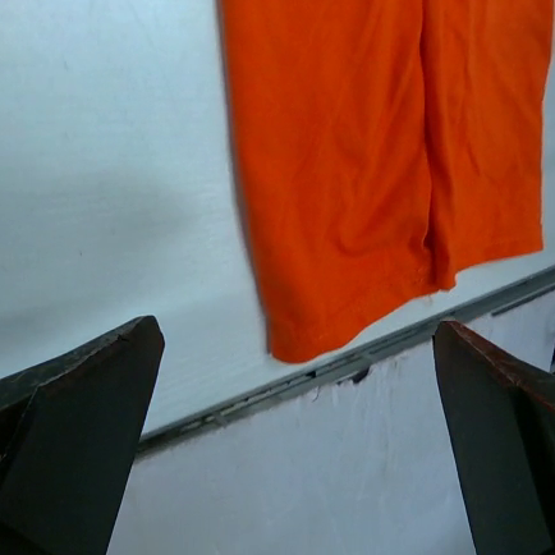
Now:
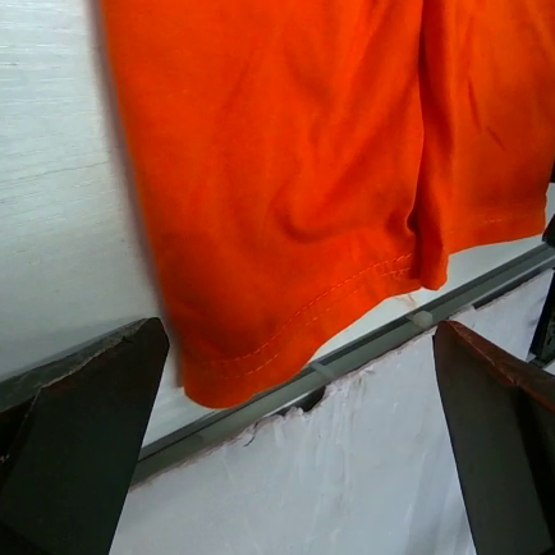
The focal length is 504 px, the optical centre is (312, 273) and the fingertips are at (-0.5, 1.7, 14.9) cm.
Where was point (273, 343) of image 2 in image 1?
[330, 322]
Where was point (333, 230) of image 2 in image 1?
[370, 249]
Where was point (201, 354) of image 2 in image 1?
[283, 326]
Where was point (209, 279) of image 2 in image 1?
[289, 277]
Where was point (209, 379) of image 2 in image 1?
[288, 343]
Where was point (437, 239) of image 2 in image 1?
[446, 255]
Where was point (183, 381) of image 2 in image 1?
[271, 346]
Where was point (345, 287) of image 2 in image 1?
[380, 288]
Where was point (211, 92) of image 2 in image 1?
[290, 163]
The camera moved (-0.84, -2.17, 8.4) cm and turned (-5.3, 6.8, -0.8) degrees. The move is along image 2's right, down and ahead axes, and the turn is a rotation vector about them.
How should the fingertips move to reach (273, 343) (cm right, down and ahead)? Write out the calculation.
Match in image 1: (330, 322)
Lens distortion: small
Without the rotation = (330, 322) rotated by (5.3, -6.8, 0.8) degrees = (270, 275)
Parallax in y = 275 - 343 = -68 px
Pixels from centre = 275 - 273 = 2 px
Depth = (focal length · move down - pixels from centre · move ahead) / parallax = (504 · (-2.17) - 2 · 8.4) / (-68) = (-1093.68 - 16.8) / (-68) = -1110.48 / (-68) = 16.3 cm
Right of the camera = (x - centre x) · depth / focal length = (273 - 312) · 16.3 / 504 = -1.3 cm
Down from the camera = (y - centre y) · depth / focal length = (343 - 273) · 16.3 / 504 = 2.3 cm
Offset = (right, down, depth) - fingertips = (-1.3, 2.3, 16.3) - (-0.5, 1.7, 14.9) = (-0.8, 0.6, 1.4) cm
Between the fingers? maybe
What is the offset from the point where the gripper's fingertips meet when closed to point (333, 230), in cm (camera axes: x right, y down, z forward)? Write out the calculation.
Match in image 1: (370, 249)
Lens distortion: small
Without the rotation = (370, 249) rotated by (5.3, -6.8, 0.8) degrees = (311, 203)
Parallax in y = 203 - 230 = -27 px
Pixels from centre = 203 - 273 = -70 px
Depth = (focal length · move down - pixels from centre · move ahead) / parallax = (504 · (-2.17) - (-70) · 8.4) / (-27) = (-1093.68 - (-588)) / (-27) = -505.68 / (-27) = 18.7 cm
Right of the camera = (x - centre x) · depth / focal length = (333 - 312) · 18.7 / 504 = 0.8 cm
Down from the camera = (y - centre y) · depth / focal length = (230 - 273) · 18.7 / 504 = -1.6 cm
Offset = (right, down, depth) - fingertips = (0.8, -1.6, 18.7) - (-0.5, 1.7, 14.9) = (1.3, -3.3, 3.8) cm
Between the fingers? no
